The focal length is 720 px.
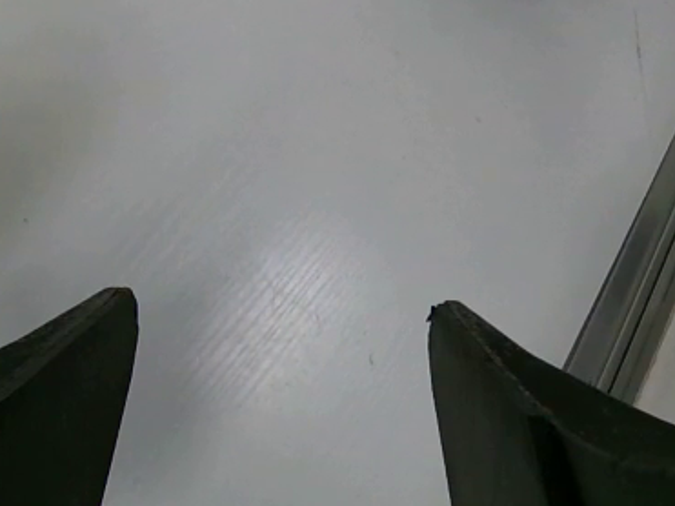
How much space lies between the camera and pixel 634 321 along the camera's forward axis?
0.465 meters

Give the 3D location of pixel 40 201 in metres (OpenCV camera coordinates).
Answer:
(-0.103, -0.018, 0.242)

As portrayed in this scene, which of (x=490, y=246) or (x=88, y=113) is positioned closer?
(x=88, y=113)

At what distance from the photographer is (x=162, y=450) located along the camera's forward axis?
0.262m

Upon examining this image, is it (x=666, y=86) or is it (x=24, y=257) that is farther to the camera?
(x=666, y=86)

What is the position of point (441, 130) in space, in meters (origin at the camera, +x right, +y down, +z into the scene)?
(0.053, -0.063, 0.366)

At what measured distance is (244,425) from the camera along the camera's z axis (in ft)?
0.931

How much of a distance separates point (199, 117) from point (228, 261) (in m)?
0.059

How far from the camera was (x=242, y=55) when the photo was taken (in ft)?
0.977

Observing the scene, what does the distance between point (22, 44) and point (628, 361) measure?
0.389m

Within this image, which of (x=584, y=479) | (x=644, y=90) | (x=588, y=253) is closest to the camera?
(x=584, y=479)

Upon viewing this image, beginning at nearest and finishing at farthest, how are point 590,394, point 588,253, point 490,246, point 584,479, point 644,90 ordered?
point 584,479
point 590,394
point 490,246
point 588,253
point 644,90

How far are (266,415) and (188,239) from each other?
0.256ft

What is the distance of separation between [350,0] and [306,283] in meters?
0.137

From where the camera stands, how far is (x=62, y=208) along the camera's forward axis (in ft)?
0.810

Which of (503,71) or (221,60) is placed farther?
(503,71)

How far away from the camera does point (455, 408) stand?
0.408ft

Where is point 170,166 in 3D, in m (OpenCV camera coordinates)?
(-0.065, -0.033, 0.273)

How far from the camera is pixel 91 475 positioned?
123 millimetres

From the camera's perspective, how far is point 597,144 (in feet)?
1.479

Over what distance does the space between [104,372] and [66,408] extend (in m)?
0.021

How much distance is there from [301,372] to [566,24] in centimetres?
28.6

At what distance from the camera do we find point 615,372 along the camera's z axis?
1.467ft
